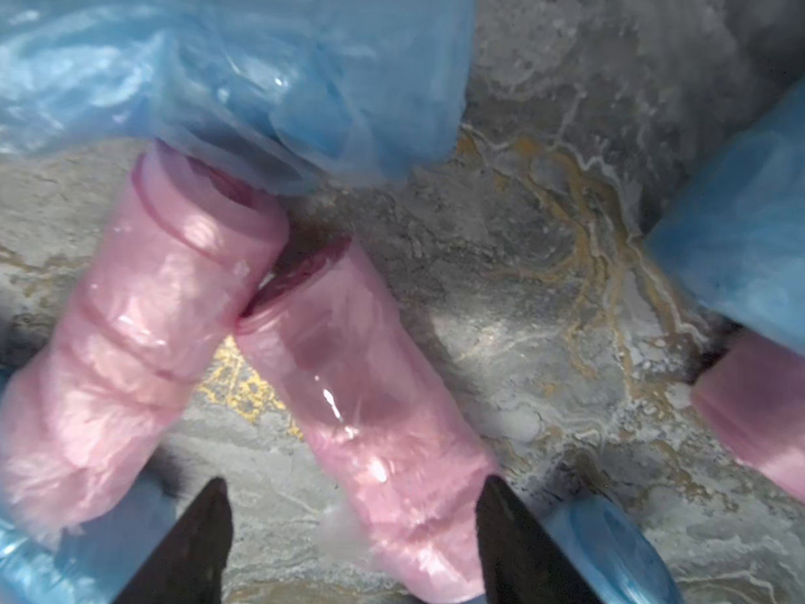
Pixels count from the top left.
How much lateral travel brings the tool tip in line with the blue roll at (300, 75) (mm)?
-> Left 12 mm.
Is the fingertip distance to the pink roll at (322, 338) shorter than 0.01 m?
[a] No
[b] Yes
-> a
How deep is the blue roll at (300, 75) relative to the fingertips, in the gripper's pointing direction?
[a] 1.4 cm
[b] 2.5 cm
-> b
